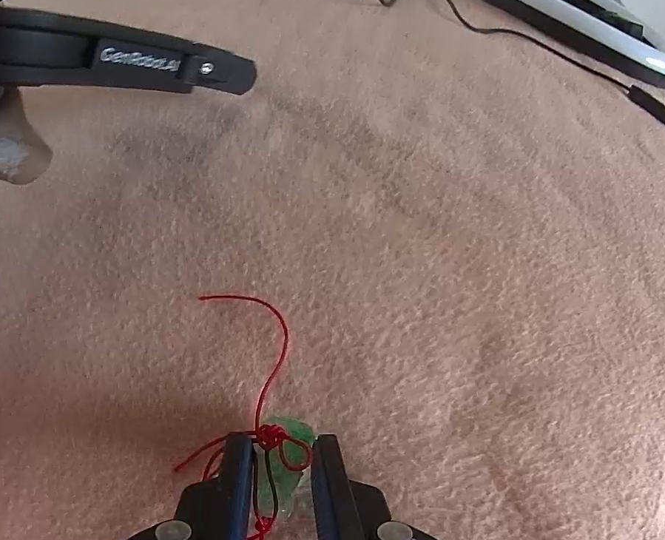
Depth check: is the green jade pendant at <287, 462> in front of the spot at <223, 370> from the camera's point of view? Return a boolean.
True
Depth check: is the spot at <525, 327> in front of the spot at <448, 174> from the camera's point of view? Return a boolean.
True
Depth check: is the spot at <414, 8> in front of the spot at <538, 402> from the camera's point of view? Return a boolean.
False
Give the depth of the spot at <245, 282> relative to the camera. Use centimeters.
15.9 cm
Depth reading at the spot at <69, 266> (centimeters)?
15.8 cm
